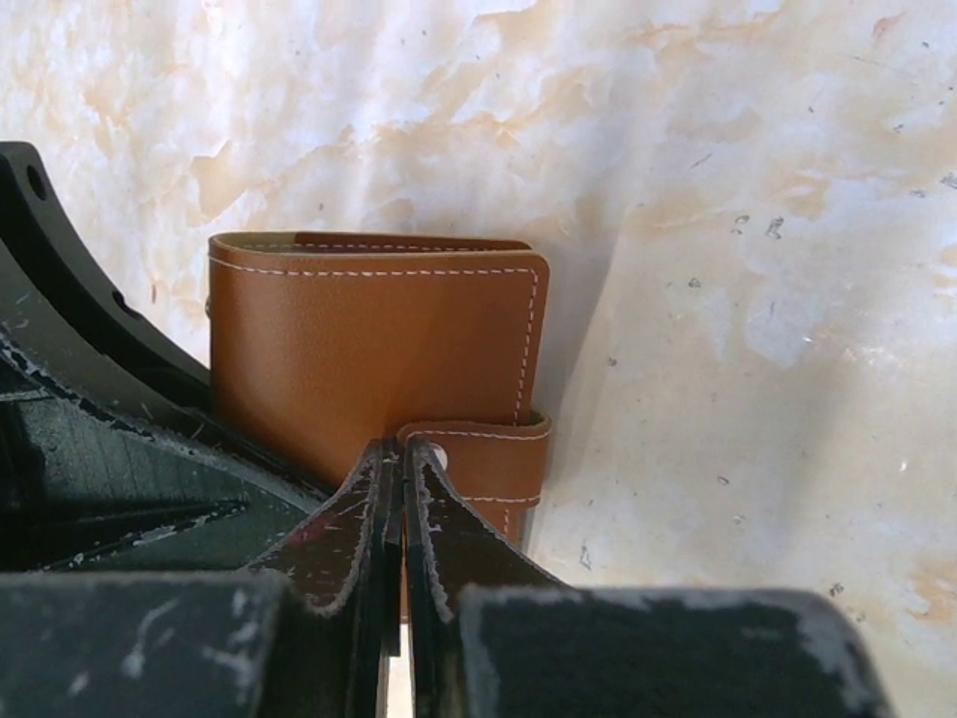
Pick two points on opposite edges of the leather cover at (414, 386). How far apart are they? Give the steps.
Actual span ≈ 7.3 cm
Edges: (212, 379), (530, 391)
Span in the image = √((530 - 212)² + (391 - 379)²) = 318 px
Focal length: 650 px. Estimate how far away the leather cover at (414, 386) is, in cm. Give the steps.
Distance = focal length × actual span / span in the image = 650 × 7.3 / 318 = 14.9 cm
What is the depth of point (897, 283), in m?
0.12
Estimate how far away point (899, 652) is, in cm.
12.0
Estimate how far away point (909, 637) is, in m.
0.12
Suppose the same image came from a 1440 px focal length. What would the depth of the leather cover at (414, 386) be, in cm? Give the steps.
Distance = focal length × actual span / span in the image = 1440 × 7.3 / 318 = 33.1 cm
